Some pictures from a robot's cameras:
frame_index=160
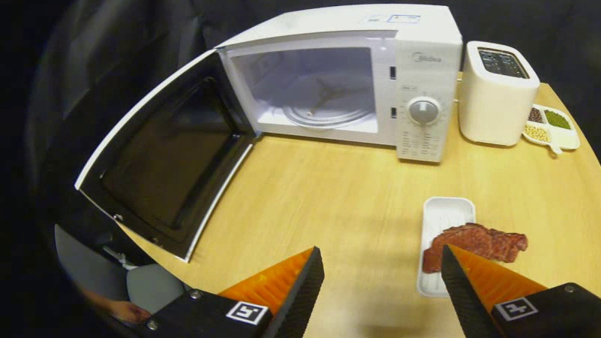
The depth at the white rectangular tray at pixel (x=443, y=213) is 30.7 centimetres.
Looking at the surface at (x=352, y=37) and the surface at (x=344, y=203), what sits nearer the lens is the surface at (x=352, y=37).
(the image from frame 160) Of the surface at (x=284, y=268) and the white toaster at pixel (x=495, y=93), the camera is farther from the white toaster at pixel (x=495, y=93).
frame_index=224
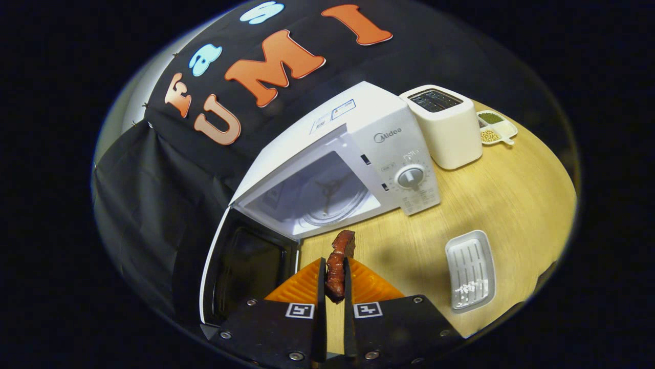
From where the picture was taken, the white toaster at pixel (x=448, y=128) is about 23.3 centimetres away.
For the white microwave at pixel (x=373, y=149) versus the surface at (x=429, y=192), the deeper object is the surface at (x=429, y=192).
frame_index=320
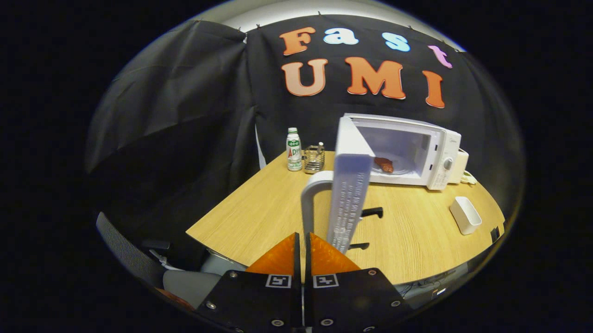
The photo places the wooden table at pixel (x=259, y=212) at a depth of 38.5 centimetres.
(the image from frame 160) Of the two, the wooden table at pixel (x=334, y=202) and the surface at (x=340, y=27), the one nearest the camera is the surface at (x=340, y=27).
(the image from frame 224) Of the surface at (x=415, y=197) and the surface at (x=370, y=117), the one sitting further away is the surface at (x=415, y=197).
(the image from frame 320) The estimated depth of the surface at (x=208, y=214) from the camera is 37.7 centimetres.
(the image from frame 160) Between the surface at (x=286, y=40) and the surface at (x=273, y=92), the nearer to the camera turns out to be the surface at (x=286, y=40).
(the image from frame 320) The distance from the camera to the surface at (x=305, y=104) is 85.3 centimetres.
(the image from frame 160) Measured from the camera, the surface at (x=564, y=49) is 30.8 centimetres away.
